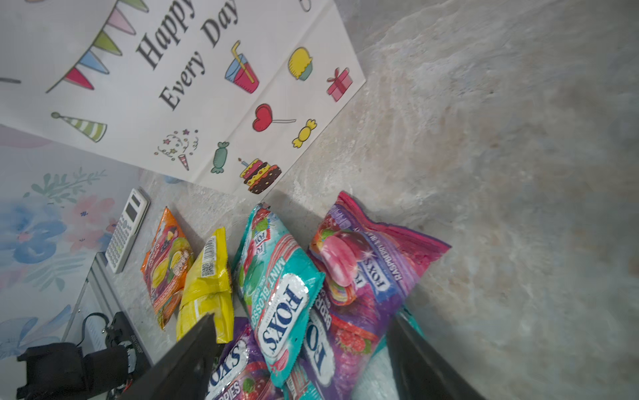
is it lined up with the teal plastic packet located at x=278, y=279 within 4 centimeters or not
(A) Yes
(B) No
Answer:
B
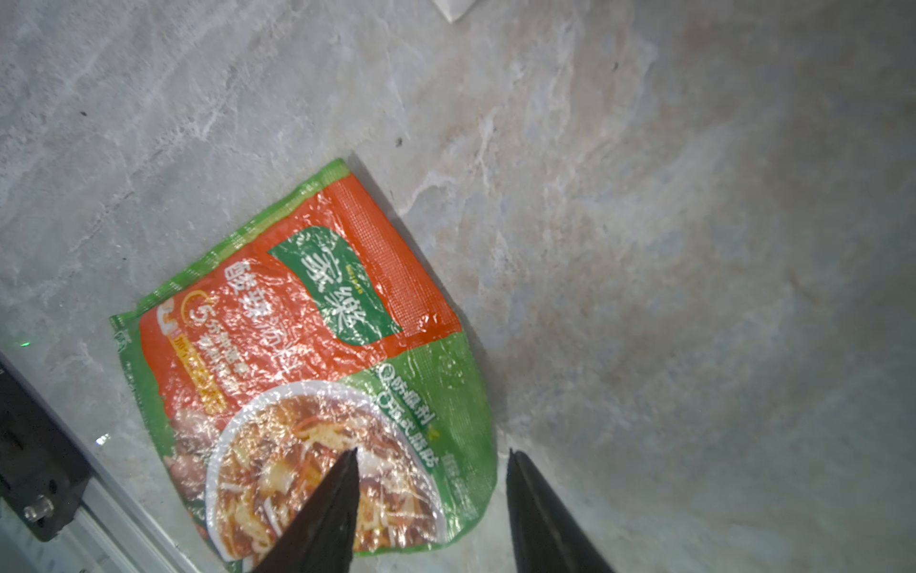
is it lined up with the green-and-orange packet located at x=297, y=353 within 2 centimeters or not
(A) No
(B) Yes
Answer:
A
